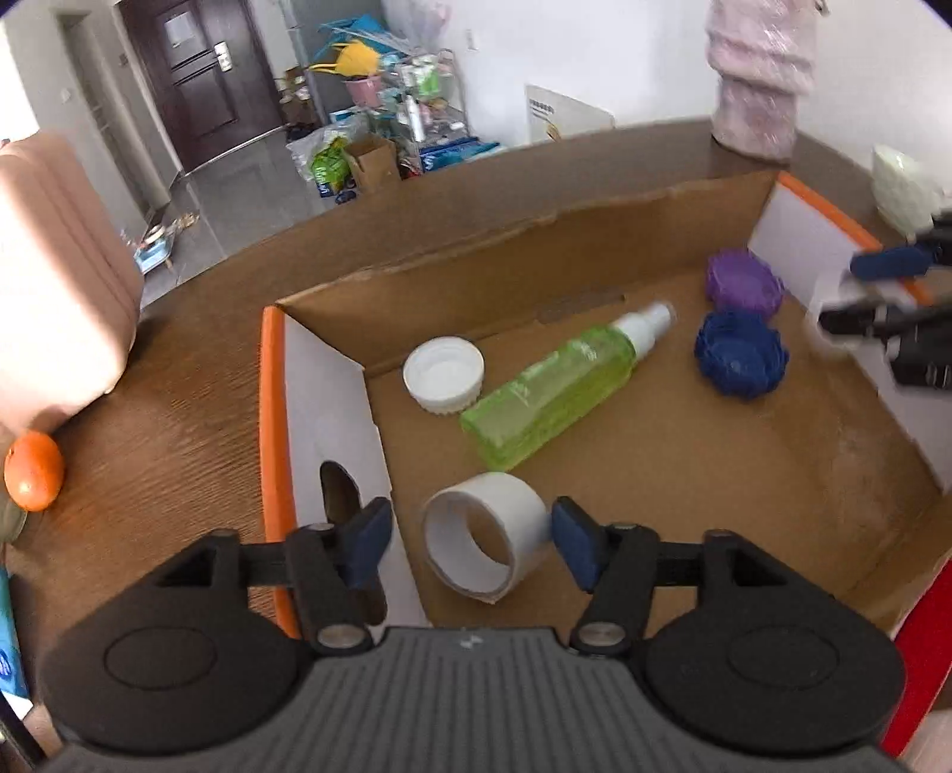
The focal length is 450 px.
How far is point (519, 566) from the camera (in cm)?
13.1
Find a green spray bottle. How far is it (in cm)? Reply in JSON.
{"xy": [553, 387], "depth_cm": 18.8}
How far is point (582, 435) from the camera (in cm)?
20.2
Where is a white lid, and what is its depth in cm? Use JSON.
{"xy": [443, 374], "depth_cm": 21.9}
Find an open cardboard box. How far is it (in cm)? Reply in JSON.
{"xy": [476, 261], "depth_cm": 21.1}
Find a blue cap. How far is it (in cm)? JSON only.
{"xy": [741, 353], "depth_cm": 19.8}
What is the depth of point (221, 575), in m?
0.073
